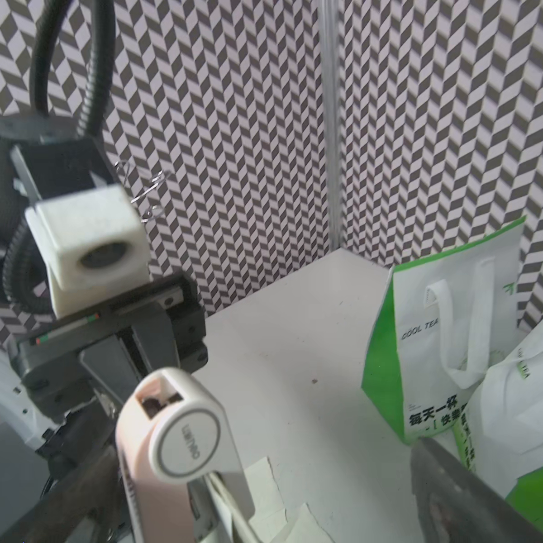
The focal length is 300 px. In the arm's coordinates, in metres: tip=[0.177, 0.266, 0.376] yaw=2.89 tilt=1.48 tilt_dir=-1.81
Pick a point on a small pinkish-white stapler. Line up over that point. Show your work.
Small pinkish-white stapler: pixel (175, 444)
Going straight down, the gripper lands: below the picture
Offset right in the picture ≈ -0.022 m
Offset up in the picture ≈ -0.002 m
Picture right, in the arm's axes = (cos(yaw), sin(yaw)) = (cos(2.89), sin(2.89)) = (-0.969, 0.249)
Picture up, in the arm's axes = (-sin(yaw), cos(yaw)) = (-0.249, -0.969)
Move = offset right · picture right + offset up · picture up = -0.022 · (-0.969, 0.249) + (-0.002) · (-0.249, -0.969) = (0.022, -0.004) m
New position = tip + move = (0.177, 0.266) + (0.022, -0.004) = (0.199, 0.262) m
Length of the move = √(0.022² + (-0.004)²) = 0.022 m
Lined up before moving (within 0.02 m)? 0.022 ≥ 0.02, so no
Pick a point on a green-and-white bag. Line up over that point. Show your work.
Green-and-white bag: pixel (446, 319)
Going straight down, the gripper lands: below the picture
Offset right in the picture ≈ 0.224 m
Offset up in the picture ≈ 0.249 m
Picture right, in the arm's axes = (cos(yaw), sin(yaw)) = (cos(2.89), sin(2.89)) = (-0.969, 0.249)
Picture up, in the arm's axes = (-sin(yaw), cos(yaw)) = (-0.249, -0.969)
Move = offset right · picture right + offset up · picture up = 0.224 · (-0.969, 0.249) + 0.249 · (-0.249, -0.969) = (-0.279, -0.186) m
New position = tip + move = (0.177, 0.266) + (-0.279, -0.186) = (-0.102, 0.080) m
Length of the move = √((-0.279)² + (-0.186)²) = 0.335 m
Lined up before moving (within 0.02 m)? 0.335 ≥ 0.02, so no
